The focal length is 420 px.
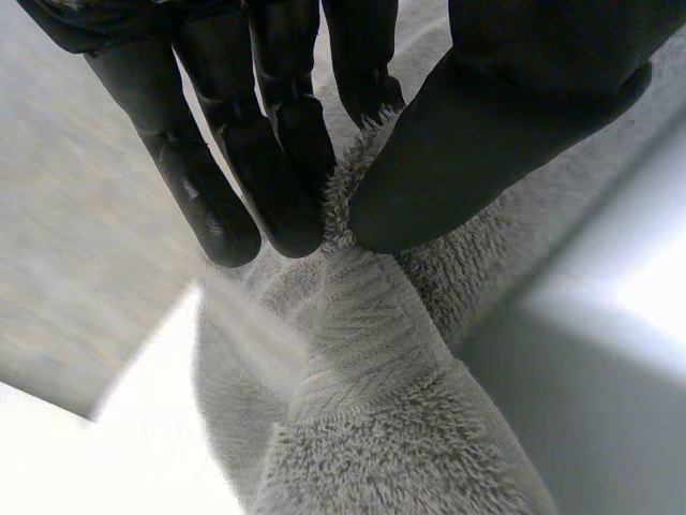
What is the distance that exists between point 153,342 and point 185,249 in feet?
0.48

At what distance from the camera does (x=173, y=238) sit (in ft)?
1.97

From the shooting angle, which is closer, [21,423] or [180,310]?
[21,423]

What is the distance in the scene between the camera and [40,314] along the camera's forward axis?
1.825ft

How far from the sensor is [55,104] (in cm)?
51.4

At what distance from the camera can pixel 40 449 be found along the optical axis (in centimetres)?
48.7

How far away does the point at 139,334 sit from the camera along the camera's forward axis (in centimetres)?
61.2

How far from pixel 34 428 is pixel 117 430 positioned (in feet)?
0.33

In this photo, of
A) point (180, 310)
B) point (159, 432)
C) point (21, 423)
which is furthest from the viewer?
point (180, 310)

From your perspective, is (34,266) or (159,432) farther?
(34,266)

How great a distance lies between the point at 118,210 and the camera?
566 mm

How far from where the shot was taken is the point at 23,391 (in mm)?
565

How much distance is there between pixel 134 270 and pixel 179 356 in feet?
0.51

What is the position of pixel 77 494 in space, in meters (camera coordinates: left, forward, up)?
(0.295, 0.462, -0.258)

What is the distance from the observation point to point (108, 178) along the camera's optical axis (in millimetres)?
554

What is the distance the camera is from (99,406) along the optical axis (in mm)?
607

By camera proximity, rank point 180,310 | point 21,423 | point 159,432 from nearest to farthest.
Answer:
point 159,432 < point 21,423 < point 180,310

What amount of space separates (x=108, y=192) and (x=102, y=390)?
28.6 cm

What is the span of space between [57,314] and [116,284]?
0.271 feet

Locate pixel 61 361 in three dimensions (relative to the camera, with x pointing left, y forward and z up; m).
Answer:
(0.392, 0.578, -0.139)

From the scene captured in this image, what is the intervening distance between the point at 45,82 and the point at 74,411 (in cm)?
44.2

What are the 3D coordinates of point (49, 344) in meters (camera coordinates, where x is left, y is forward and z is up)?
(0.401, 0.569, -0.114)

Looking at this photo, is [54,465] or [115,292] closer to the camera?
[54,465]
